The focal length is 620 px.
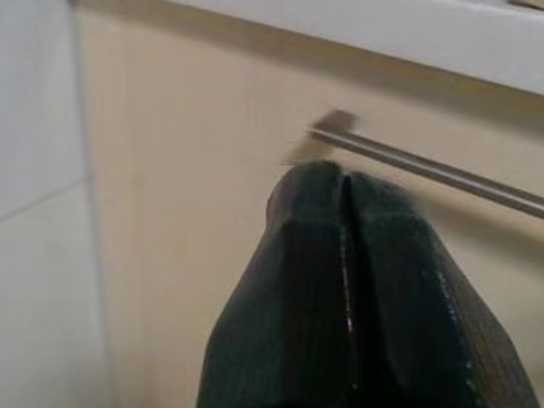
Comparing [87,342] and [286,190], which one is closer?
[286,190]

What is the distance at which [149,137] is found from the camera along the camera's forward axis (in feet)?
1.61

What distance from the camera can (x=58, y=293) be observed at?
591mm

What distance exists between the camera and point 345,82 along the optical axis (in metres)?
0.36

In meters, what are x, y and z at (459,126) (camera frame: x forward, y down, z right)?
(0.325, -0.041, 0.100)

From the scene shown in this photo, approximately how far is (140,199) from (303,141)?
0.19 metres

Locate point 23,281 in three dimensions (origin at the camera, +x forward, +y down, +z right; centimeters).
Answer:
(55.2, 6.6, -21.5)

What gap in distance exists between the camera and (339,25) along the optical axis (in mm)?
329

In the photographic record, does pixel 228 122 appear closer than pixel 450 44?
No

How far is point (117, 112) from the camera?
19.81 inches

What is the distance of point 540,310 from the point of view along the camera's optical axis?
13.61 inches

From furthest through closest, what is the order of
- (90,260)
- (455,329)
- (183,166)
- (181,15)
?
(90,260)
(183,166)
(181,15)
(455,329)

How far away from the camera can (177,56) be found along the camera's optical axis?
43.4 cm

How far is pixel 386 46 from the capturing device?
0.32 metres

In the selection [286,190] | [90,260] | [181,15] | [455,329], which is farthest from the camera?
[90,260]

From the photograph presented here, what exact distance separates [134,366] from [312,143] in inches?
15.50

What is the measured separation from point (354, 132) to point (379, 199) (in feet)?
0.97

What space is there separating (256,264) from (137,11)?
405 mm

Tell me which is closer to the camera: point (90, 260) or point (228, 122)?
point (228, 122)

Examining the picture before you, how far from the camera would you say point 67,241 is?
575mm

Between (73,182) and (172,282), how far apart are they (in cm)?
12.5

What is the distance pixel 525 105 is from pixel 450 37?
5.0 centimetres

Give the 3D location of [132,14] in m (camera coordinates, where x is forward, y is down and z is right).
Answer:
(0.444, -0.139, -0.102)
